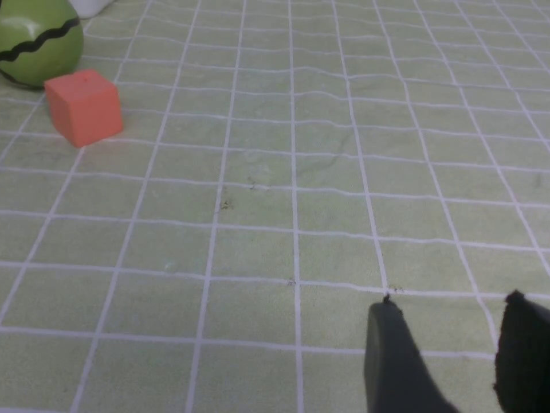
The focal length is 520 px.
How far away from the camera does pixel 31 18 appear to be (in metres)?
0.343

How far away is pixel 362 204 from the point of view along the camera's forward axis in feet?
1.028

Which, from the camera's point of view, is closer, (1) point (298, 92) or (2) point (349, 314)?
(2) point (349, 314)

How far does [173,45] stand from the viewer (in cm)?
47.1

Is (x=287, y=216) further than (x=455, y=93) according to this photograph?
No

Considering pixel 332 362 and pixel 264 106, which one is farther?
pixel 264 106

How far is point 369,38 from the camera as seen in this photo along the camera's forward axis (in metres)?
0.495

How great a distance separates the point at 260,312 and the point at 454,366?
89mm

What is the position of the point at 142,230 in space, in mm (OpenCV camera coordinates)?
(-74, 13, 287)

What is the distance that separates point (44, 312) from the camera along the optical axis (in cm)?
23.9

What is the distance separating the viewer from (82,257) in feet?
0.877

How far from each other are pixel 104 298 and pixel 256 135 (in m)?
0.166

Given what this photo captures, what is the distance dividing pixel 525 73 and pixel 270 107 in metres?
0.223

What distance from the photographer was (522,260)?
28.3 centimetres

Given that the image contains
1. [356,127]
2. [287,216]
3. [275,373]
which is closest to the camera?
[275,373]

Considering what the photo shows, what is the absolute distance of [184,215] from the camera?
298 millimetres

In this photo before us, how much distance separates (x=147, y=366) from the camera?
22.3 cm

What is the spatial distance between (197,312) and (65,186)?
0.127 m

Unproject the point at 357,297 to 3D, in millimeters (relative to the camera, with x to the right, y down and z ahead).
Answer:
(41, 45, 259)

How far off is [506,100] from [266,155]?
0.201m

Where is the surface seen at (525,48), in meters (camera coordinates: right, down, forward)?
(0.226, -0.143, 0.488)

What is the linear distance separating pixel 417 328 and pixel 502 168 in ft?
0.496

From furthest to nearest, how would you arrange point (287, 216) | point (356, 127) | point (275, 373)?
1. point (356, 127)
2. point (287, 216)
3. point (275, 373)
